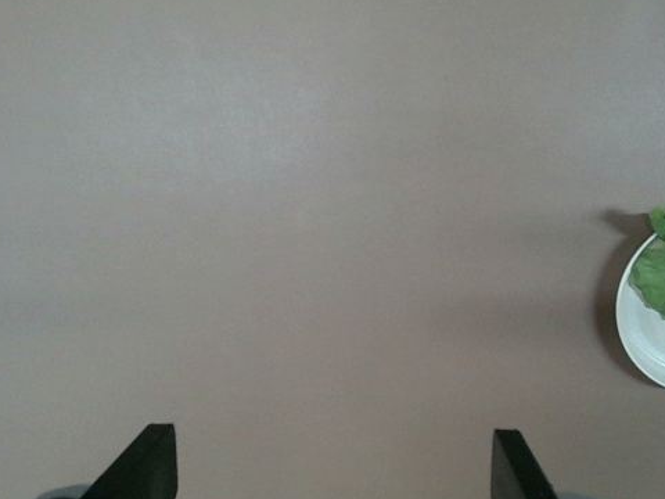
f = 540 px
front-most of pixel (319, 485), pixel (493, 100) - Pixel (493, 100).
pixel (122, 104) depth estimate - 23.3 inches.
pixel (69, 72) observed depth - 23.4 inches.
range to pixel (403, 107) - 21.9 inches.
pixel (421, 478) z distance from camera - 24.2 inches.
